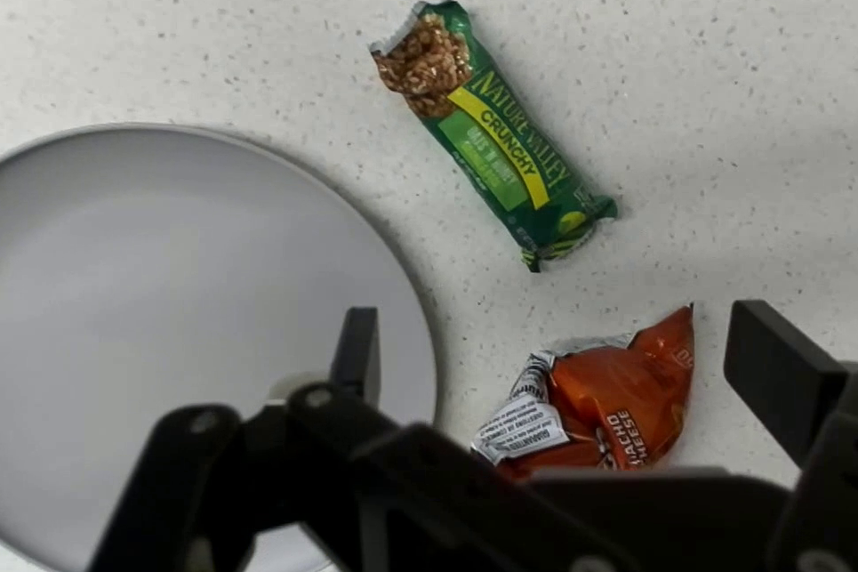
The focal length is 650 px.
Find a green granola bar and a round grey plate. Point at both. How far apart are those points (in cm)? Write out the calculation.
Green granola bar: pixel (439, 69), depth ≈ 27.8 cm
Round grey plate: pixel (139, 269), depth ≈ 31.9 cm
Offset across the image ≈ 17.1 cm
Depth offset = 31.9 - 27.8 = 4.1 cm
Distance = √(offset across the image² + depth offset²) = √(17.1² + 4.1²) = 17.6 cm
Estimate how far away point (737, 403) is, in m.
0.368
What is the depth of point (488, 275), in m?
0.335
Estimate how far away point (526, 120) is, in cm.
28.8
